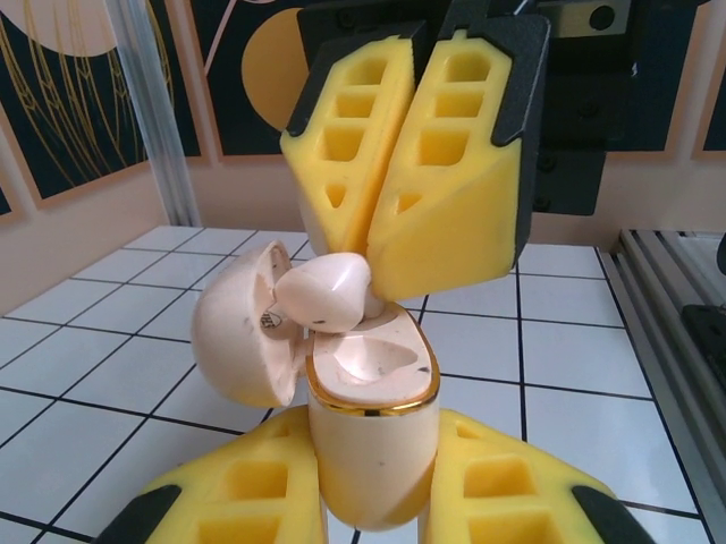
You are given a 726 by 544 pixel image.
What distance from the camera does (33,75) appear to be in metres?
0.565

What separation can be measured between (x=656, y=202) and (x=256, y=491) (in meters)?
0.698

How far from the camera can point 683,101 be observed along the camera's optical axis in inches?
21.64

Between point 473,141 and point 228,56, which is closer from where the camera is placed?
point 473,141

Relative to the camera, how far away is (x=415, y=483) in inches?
2.76

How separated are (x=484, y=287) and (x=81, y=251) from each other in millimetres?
566

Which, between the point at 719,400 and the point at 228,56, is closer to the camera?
the point at 719,400

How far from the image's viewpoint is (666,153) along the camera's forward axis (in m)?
0.581

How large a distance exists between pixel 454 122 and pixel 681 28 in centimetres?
60.7

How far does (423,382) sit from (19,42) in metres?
0.709

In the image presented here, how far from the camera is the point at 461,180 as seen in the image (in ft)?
0.283

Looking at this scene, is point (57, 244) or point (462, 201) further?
point (57, 244)

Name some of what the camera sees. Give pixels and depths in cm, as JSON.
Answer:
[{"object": "cream charging case", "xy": [373, 443], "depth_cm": 6.6}]

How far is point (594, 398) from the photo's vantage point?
0.359 metres

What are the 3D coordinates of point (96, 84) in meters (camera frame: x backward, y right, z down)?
(-0.655, -0.389, -0.280)

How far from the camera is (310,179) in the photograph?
9.9 cm

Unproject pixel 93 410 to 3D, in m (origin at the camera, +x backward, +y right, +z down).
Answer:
(-0.387, -0.233, 0.119)

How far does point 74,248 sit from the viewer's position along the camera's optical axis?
63.5cm
